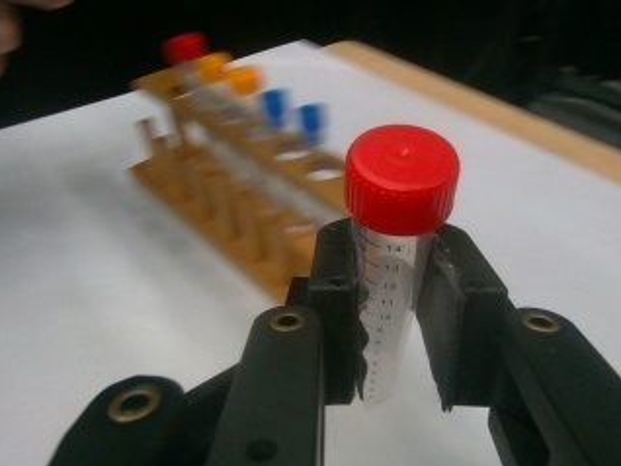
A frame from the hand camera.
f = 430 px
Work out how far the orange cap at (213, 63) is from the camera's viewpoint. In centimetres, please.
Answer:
26.5 cm.
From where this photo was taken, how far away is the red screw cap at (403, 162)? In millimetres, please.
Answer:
65 mm.
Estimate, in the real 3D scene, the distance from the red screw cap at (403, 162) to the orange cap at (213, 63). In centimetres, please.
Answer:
24.1 cm.
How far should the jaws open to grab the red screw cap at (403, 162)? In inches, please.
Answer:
0.7 in.
